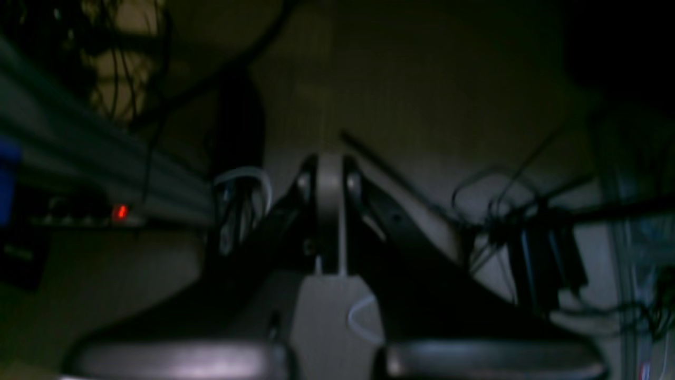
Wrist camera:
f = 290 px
What is the true 3D distance from the surface at (457, 172) to the surface at (336, 136)?
Answer: The surface at (457, 172) and the surface at (336, 136) sit about 26.6 centimetres from each other.
How far does the surface at (457, 172) lie from the point of view of this shot?
Answer: The camera sees the surface at (457, 172) at a depth of 60.9 centimetres.
What's the z-distance of the surface at (336, 136) from the camera?
Answer: The range from the camera to the surface at (336, 136) is 59.1 centimetres.
